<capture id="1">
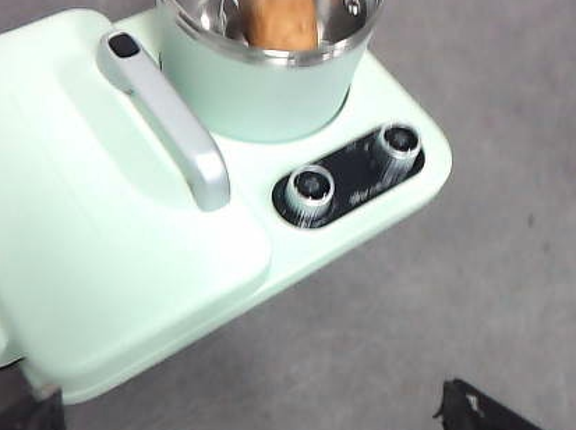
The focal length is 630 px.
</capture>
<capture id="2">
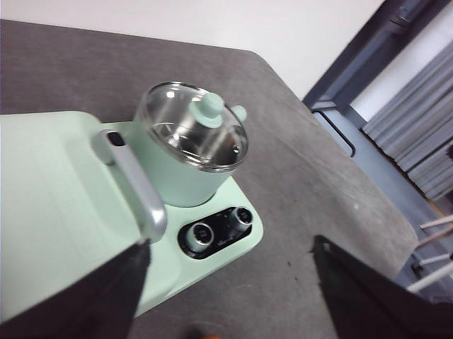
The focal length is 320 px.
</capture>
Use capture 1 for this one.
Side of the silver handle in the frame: left.
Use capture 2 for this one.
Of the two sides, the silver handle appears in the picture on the left.
